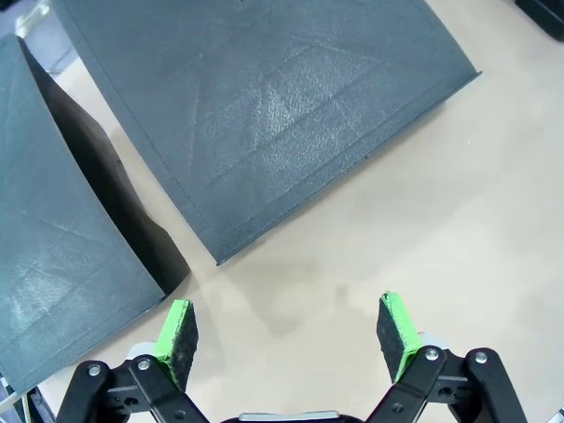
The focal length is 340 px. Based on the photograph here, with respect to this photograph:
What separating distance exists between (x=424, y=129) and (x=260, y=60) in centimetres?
14.2

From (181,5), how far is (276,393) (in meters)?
0.289

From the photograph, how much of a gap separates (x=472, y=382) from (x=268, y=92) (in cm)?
17.5

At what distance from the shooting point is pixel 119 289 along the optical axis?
19.7 centimetres

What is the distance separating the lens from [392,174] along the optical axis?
0.247 metres

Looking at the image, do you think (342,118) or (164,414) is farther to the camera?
(342,118)

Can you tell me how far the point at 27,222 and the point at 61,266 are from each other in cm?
4.2

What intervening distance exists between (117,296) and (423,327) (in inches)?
8.68

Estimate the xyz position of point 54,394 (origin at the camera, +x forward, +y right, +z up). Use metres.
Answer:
(0.263, -0.243, -0.197)

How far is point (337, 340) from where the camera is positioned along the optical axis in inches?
9.40

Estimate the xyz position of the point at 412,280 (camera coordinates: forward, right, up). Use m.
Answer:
(0.236, 0.098, -0.052)

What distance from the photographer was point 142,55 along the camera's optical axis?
18.3 cm

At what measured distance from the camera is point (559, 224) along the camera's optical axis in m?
0.222

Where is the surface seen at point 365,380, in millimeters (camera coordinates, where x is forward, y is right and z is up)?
(232, 65, -130)

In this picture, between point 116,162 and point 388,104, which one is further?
point 116,162

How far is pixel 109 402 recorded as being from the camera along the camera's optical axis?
0.272 feet

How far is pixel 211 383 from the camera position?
247 millimetres

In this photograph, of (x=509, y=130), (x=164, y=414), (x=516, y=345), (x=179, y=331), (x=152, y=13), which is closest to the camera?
(x=164, y=414)

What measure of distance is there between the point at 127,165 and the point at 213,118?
0.434 ft

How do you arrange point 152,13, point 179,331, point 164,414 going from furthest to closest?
point 152,13, point 179,331, point 164,414

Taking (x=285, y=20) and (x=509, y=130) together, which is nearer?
(x=285, y=20)

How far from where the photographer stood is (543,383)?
0.206m

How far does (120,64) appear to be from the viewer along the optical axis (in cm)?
18.3
